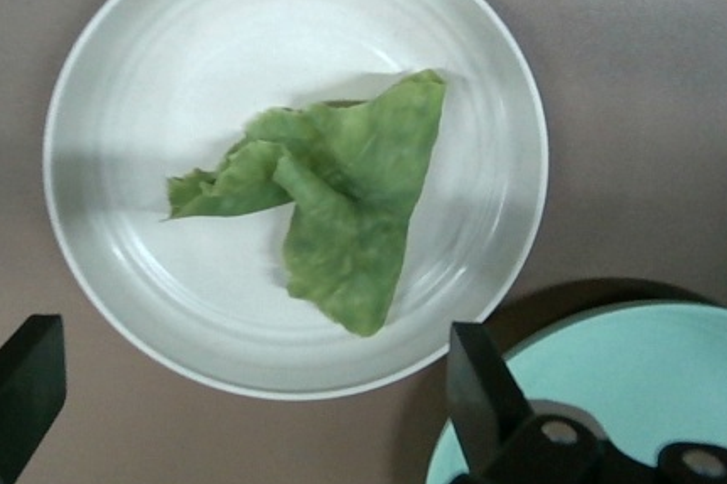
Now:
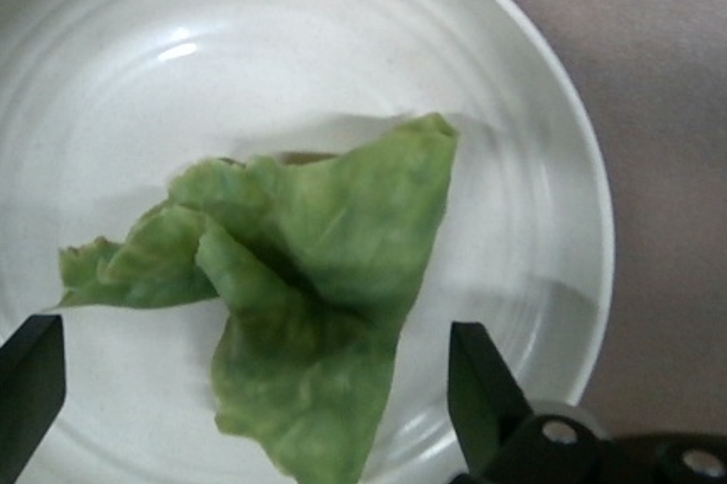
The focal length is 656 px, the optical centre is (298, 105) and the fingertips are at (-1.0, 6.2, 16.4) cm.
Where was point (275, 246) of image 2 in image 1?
[322, 165]
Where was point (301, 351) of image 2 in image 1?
[346, 234]
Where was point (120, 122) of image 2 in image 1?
[207, 86]
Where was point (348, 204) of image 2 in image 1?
[376, 132]
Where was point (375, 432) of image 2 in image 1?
[395, 287]
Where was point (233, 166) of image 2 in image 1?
[292, 112]
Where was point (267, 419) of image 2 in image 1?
[321, 284]
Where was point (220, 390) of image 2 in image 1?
[289, 266]
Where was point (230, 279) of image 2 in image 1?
[300, 187]
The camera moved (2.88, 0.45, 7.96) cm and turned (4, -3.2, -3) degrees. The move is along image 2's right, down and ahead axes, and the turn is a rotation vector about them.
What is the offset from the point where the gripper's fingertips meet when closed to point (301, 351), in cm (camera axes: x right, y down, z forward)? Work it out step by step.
Match in image 1: (346, 234)
Lens distortion: small
Without the rotation = (346, 234) rotated by (-4, 3.2, 3) degrees = (376, 287)
Shift in x = 376 - 301 = 75 px
Pixels from centre = 376 - 298 = 78 px
Depth = (focal length * move right - pixels from centre * move ahead) / shift = (656 * 2.88 - 78 * 7.96) / 75 = (1889.28 - 620.88) / 75 = 1268.4 / 75 = 16.9 cm
Right of the camera = (x - centre x) * depth / focal length = (301 - 298) * 16.9 / 656 = 0.1 cm
Down from the camera = (y - centre y) * depth / focal length = (351 - 105) * 16.9 / 656 = 6.3 cm
From the fingertips = (right, down, depth) - fingertips = (0.1, 6.3, 16.9) - (-1.0, 6.2, 16.4) = (1.1, 0.1, 0.5) cm
Between the fingers? yes
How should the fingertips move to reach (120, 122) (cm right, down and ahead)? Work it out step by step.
Match in image 1: (207, 86)
Lens distortion: small
Without the rotation = (207, 86) rotated by (-4, 3.2, 3) degrees = (244, 128)
Shift in x = 244 - 120 = 124 px
Pixels from centre = 244 - 298 = -54 px
Depth = (focal length * move right - pixels from centre * move ahead) / shift = (656 * 2.88 - (-54) * 7.96) / 124 = (1889.28 - (-429.84)) / 124 = 2319.12 / 124 = 18.7 cm
Right of the camera = (x - centre x) * depth / focal length = (120 - 298) * 18.7 / 656 = -5.1 cm
Down from the camera = (y - centre y) * depth / focal length = (122 - 105) * 18.7 / 656 = 0.5 cm
From the fingertips = (right, down, depth) - fingertips = (-5.1, 0.5, 18.7) - (-1.0, 6.2, 16.4) = (-4.1, -5.7, 2.3) cm
Between the fingers? no
